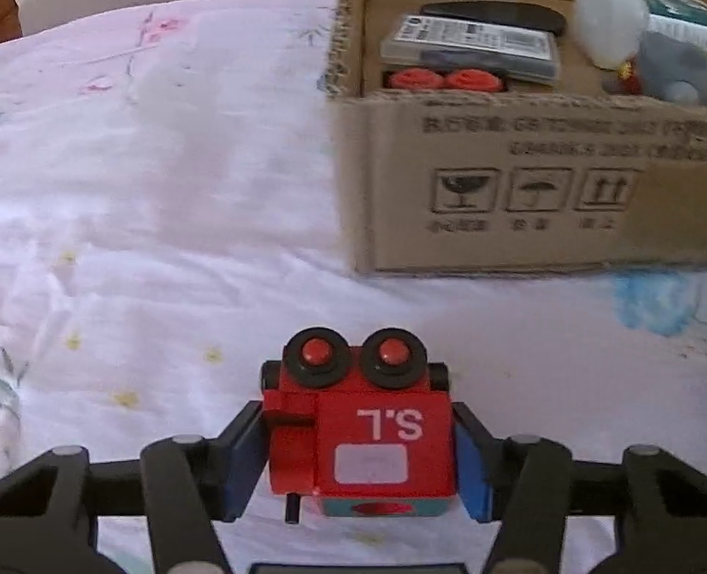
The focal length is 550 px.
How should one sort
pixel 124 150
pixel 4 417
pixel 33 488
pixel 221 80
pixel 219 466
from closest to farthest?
1. pixel 33 488
2. pixel 219 466
3. pixel 4 417
4. pixel 124 150
5. pixel 221 80

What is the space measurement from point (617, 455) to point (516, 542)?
10.7cm

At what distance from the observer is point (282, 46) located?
0.992 feet

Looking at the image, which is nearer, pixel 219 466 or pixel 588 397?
pixel 219 466

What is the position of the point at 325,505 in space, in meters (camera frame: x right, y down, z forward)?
(-0.007, 0.054, 0.129)

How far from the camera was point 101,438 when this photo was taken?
16.0 cm

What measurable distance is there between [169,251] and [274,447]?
0.102 metres

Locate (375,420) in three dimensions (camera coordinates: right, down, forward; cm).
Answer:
(0.5, 3.2, 13.1)

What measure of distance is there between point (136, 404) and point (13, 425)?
4.8 cm

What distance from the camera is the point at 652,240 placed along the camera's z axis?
17.8 centimetres

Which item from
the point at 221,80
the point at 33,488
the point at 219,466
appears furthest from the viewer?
the point at 221,80

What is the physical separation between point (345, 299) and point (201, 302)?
51 millimetres

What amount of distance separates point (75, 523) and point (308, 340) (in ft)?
0.269

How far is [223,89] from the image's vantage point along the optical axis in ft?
0.900

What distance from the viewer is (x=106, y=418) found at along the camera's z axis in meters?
0.164

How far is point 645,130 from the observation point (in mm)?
140

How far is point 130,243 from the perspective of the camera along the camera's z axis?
207 millimetres

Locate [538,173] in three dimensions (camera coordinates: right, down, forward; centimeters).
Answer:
(5.5, -3.4, 15.6)

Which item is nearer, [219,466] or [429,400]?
[219,466]

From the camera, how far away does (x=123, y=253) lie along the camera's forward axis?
20.5 cm

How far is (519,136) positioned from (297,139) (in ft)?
0.418

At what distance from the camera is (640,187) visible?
158 millimetres
